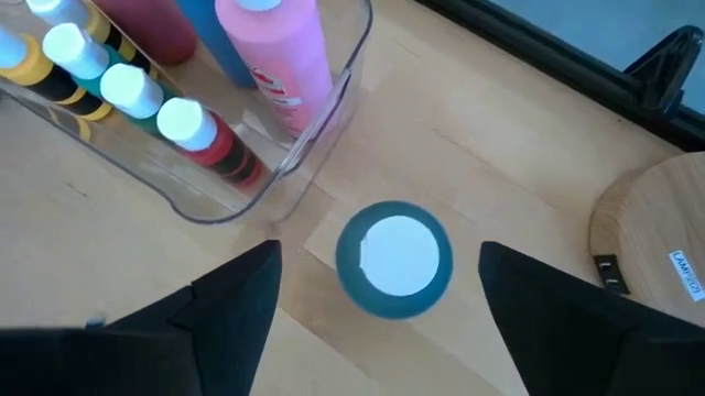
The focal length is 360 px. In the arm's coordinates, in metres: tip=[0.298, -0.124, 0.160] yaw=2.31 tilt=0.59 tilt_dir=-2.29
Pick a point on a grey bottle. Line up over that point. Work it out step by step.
Grey bottle: at (393, 260)
Going straight down, the gripper lands at: (384, 259)
Offset right in the image: about 0.004 m
Offset up in the image: about -0.001 m
Image right, in the arm's axes = (cos(yaw), sin(yaw)) = (cos(2.31), sin(2.31)) = (-0.674, 0.739)
Image up, in the arm's axes = (-sin(yaw), cos(yaw)) = (-0.739, -0.674)
Move = offset right * image right + offset up * image up = 0.004 * (-0.674, 0.739) + (-0.001) * (-0.739, -0.674) = (-0.002, 0.004) m
Goal = tip + move = (0.298, -0.124) + (-0.002, 0.004) = (0.296, -0.120) m
Distance to move = sqrt((-0.002)^2 + 0.004^2) = 0.004 m
Lined up before the move (within 0.02 m)? 0.004 < 0.02, so yes
